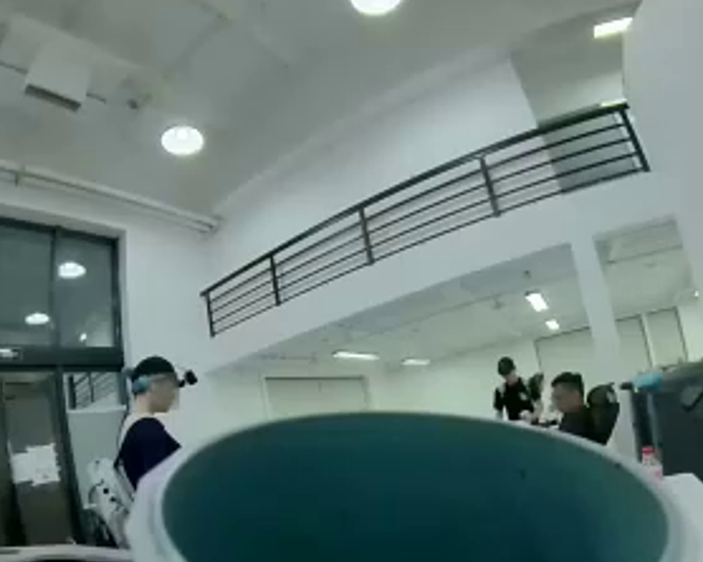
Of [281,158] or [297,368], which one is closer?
[281,158]

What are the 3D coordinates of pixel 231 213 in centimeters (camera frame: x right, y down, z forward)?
(-201.9, -117.3, 669.9)

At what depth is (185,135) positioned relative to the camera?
509.3 cm

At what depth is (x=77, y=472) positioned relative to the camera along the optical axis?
415.4 cm

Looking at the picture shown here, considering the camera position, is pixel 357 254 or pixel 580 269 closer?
pixel 580 269

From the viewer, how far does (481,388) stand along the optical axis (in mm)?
6623

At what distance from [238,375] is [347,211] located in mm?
3491

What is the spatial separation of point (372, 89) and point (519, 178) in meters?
2.303

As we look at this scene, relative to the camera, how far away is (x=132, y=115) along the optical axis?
5.344 metres

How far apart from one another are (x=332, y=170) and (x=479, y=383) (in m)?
4.423

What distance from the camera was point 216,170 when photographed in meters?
6.463

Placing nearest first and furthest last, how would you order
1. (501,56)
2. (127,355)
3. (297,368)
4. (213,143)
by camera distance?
(501,56), (127,355), (213,143), (297,368)

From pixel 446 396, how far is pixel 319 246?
3.765 meters

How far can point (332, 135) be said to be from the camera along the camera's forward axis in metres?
5.545

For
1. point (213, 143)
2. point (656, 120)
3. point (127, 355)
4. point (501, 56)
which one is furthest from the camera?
point (213, 143)

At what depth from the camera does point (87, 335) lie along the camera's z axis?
16.678ft

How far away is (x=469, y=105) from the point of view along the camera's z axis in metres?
4.434

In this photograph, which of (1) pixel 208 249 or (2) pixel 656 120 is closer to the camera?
(2) pixel 656 120

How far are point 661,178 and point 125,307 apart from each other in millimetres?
6650

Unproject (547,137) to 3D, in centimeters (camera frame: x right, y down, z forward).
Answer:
(193.4, -157.6, 374.0)

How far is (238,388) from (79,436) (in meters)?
2.673

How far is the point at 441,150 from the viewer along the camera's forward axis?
4475 millimetres

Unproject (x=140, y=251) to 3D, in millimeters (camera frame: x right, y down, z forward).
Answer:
(-3270, -580, 5907)
